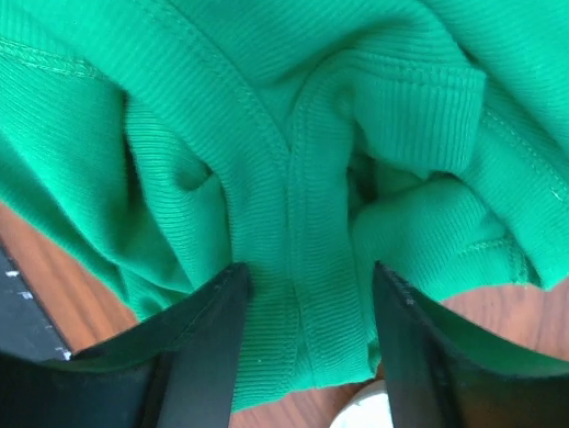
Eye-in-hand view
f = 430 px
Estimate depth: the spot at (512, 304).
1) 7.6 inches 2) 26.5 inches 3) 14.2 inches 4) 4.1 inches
1
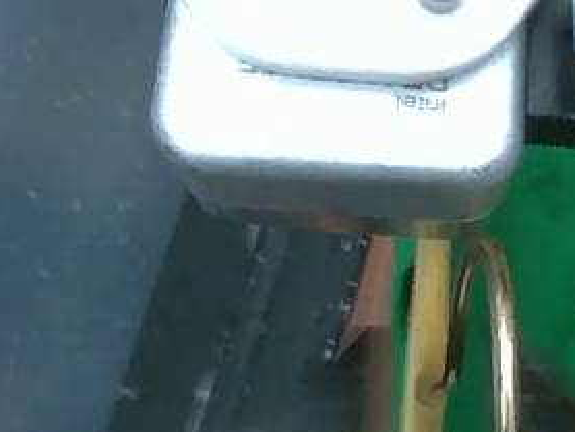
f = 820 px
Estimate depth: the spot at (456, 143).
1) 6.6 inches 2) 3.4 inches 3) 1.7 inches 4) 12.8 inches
2
